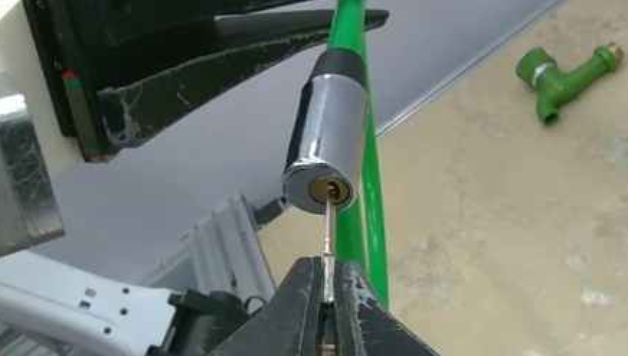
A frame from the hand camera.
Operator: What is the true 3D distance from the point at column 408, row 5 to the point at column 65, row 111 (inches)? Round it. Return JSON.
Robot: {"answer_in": 24}
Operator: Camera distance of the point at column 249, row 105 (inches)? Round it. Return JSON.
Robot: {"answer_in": 30}
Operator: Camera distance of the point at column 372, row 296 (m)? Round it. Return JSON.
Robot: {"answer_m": 0.12}
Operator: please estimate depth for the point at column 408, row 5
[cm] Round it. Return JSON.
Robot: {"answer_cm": 75}
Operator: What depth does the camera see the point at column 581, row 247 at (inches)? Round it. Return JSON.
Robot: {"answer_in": 20}
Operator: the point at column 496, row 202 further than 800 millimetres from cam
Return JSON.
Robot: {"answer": false}
